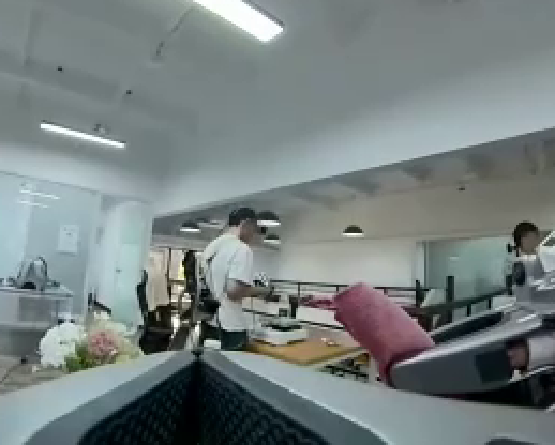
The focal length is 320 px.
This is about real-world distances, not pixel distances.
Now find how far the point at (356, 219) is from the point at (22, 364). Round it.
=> 16ft
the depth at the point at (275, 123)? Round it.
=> 12ft
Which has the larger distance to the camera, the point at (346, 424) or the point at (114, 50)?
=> the point at (114, 50)
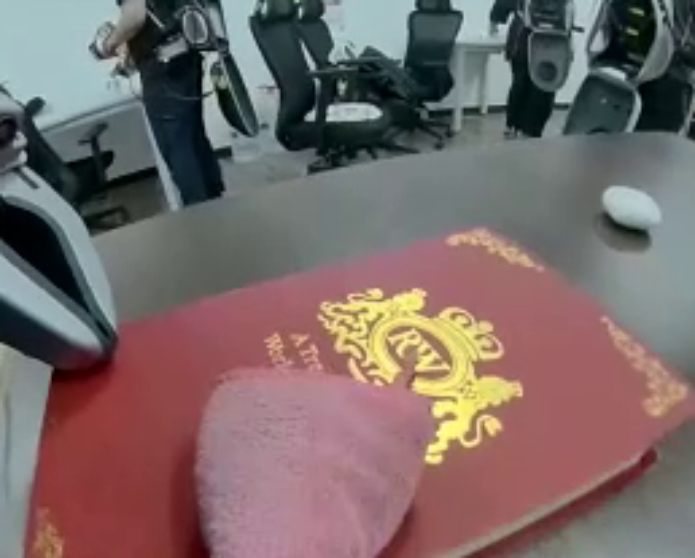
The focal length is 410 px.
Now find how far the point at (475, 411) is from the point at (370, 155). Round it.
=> 9ft
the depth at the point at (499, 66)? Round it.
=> 12ft
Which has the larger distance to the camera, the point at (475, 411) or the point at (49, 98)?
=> the point at (49, 98)
